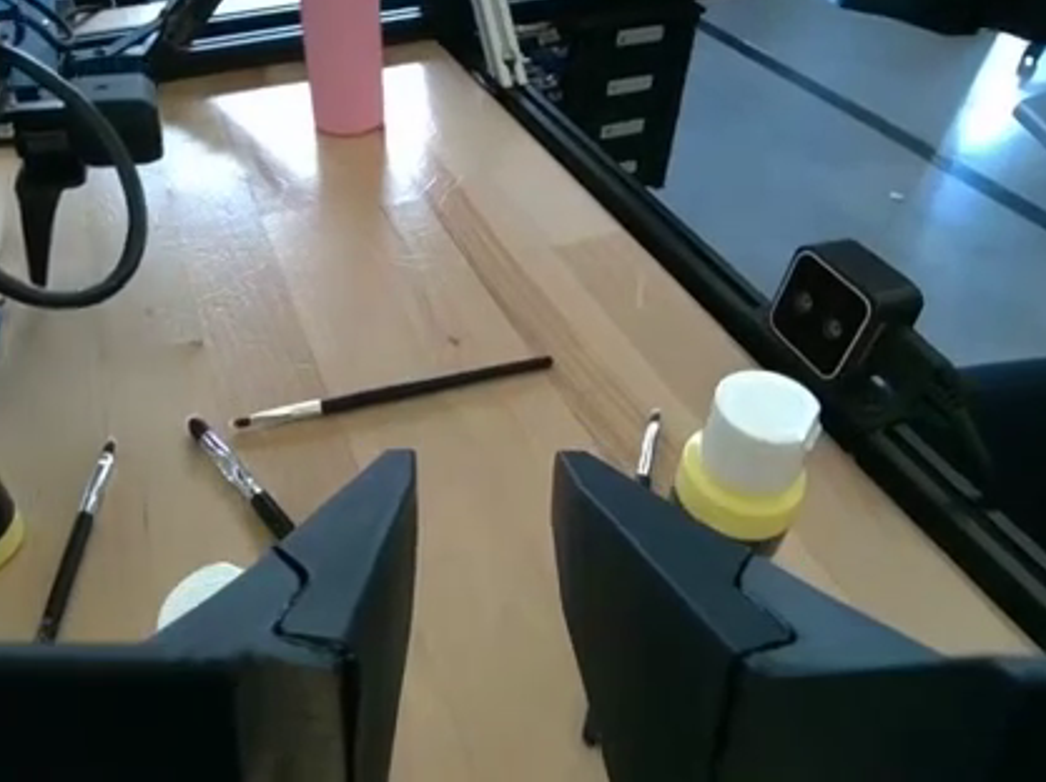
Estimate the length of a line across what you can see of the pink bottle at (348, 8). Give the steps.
Real size ≈ 4.6 cm
Edges: (302, 11), (377, 7)
Size in the image = √((377 − 302)² + (11 − 7)²) = 75 px
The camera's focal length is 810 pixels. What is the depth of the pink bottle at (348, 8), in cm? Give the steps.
Distance = focal length × real size / size in the image = 810 × 4.6 / 75 = 49.7 cm
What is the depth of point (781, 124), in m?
2.349
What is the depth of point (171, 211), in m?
0.471
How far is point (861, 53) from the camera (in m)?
2.712
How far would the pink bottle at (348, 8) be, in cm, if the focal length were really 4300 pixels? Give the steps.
Distance = focal length × real size / size in the image = 4300 × 4.6 / 75 = 263.7 cm
